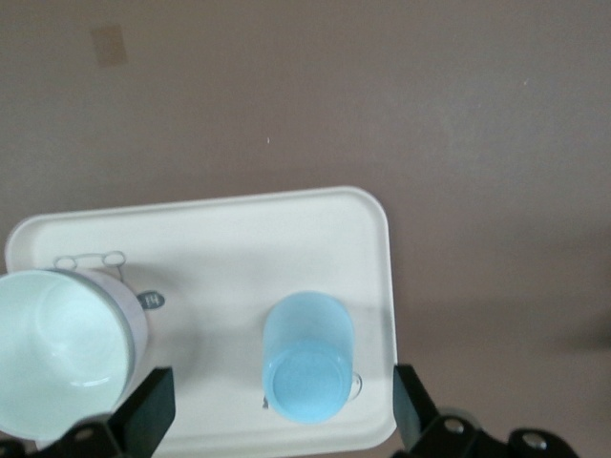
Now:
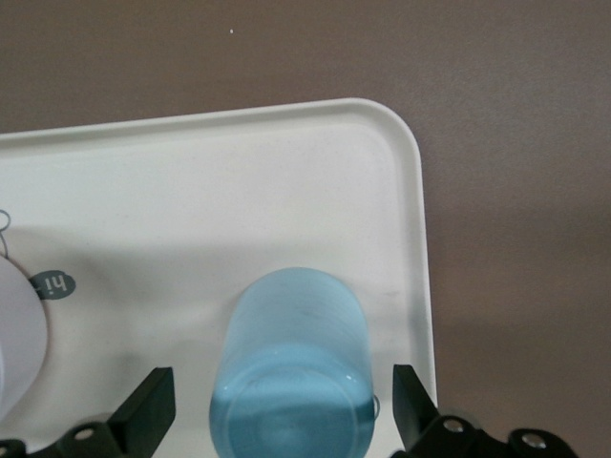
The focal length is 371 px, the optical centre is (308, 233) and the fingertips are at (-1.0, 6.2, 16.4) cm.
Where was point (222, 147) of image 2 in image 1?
[261, 215]
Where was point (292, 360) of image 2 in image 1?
[306, 344]
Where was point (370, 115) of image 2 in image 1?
[356, 196]
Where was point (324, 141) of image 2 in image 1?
[326, 212]
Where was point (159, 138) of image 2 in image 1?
[221, 210]
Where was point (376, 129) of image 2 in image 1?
[360, 203]
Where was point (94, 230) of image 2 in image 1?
[177, 266]
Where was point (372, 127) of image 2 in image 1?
[358, 202]
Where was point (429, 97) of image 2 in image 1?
[395, 183]
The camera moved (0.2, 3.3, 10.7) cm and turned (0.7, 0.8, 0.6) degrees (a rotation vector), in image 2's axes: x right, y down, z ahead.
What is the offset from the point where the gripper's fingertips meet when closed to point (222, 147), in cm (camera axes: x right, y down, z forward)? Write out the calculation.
Match in image 1: (261, 215)
Lens distortion: small
Without the rotation = (261, 215) rotated by (-0.7, -0.8, -0.6) degrees = (256, 220)
Disparity in y = 220 - 147 = 73 px
Pixels from centre = 220 - 233 = -13 px
Depth = (focal length * move down - pixels from centre * move ahead) / disparity = (371 * 3.3 - (-13) * 10.7) / 73 = (1224.3 - (-139.1)) / 73 = 1363.4 / 73 = 18.7 cm
Right of the camera = (x - centre x) * depth / focal length = (222 - 308) * 18.7 / 371 = -4.3 cm
Down from the camera = (y - centre y) * depth / focal length = (147 - 233) * 18.7 / 371 = -4.3 cm
From the fingertips = (right, down, depth) - fingertips = (-4.3, -4.3, 18.7) - (-1.0, 6.2, 16.4) = (-3.3, -10.5, 2.3) cm
Between the fingers? no
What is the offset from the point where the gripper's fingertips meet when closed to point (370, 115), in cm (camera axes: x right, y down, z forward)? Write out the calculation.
Match in image 1: (356, 196)
Lens distortion: small
Without the rotation = (356, 196) rotated by (-0.7, -0.8, -0.6) degrees = (350, 200)
Disparity in y = 200 - 115 = 85 px
Pixels from centre = 200 - 233 = -33 px
Depth = (focal length * move down - pixels from centre * move ahead) / disparity = (371 * 3.3 - (-33) * 10.7) / 85 = (1224.3 - (-353.1)) / 85 = 1577.4 / 85 = 18.6 cm
Right of the camera = (x - centre x) * depth / focal length = (370 - 308) * 18.6 / 371 = 3.1 cm
Down from the camera = (y - centre y) * depth / focal length = (115 - 233) * 18.6 / 371 = -5.9 cm
From the fingertips = (right, down, depth) - fingertips = (3.1, -5.9, 18.6) - (-1.0, 6.2, 16.4) = (4.1, -12.1, 2.2) cm
Between the fingers? no
